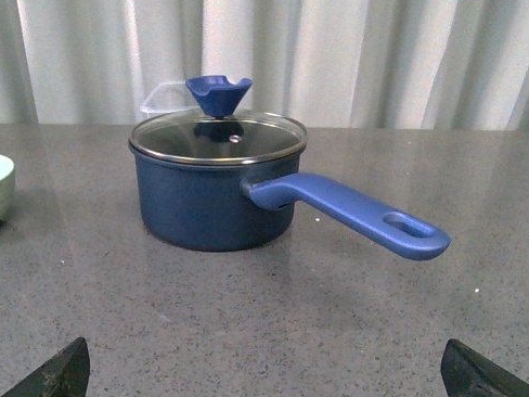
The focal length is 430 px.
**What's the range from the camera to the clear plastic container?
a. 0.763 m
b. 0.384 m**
a

